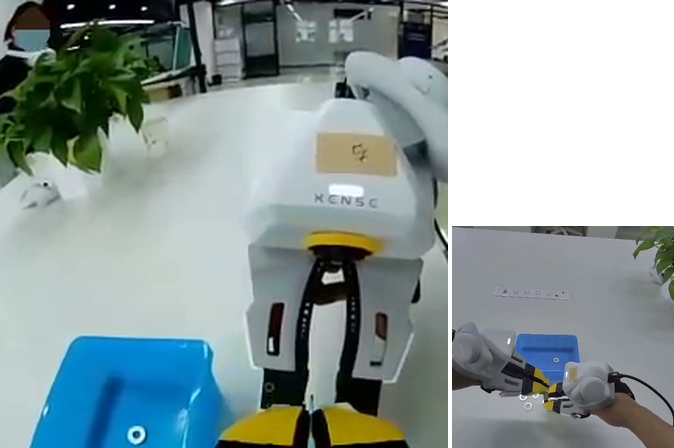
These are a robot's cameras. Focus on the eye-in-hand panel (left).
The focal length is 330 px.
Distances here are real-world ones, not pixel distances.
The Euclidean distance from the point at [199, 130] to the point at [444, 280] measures 800 mm.
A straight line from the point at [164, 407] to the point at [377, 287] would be 184 mm long.
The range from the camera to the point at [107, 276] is 394 mm.
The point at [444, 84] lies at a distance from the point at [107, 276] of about 394 mm.
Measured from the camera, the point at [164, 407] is 223 mm away.
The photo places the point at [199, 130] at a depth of 940 mm.
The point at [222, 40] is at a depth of 5934 mm.
